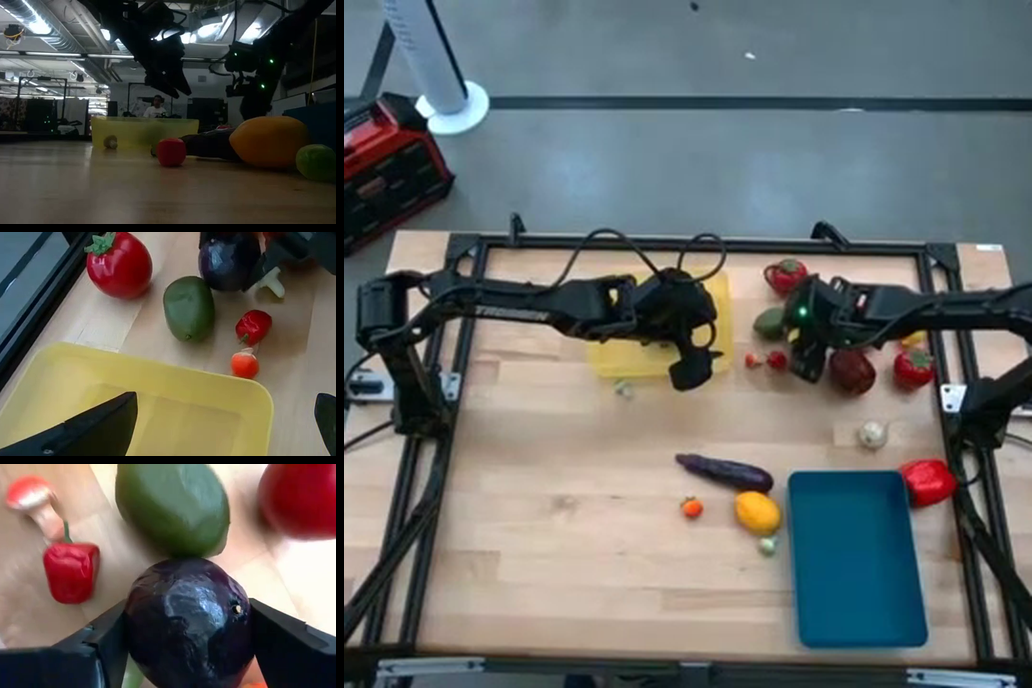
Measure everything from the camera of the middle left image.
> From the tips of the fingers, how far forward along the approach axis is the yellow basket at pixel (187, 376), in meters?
Something like 0.093m.
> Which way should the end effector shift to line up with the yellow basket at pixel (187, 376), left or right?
Looks like left.
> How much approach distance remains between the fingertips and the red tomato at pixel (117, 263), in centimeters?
Roughly 17.4cm.
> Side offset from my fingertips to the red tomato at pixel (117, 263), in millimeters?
From here, 100mm to the left.
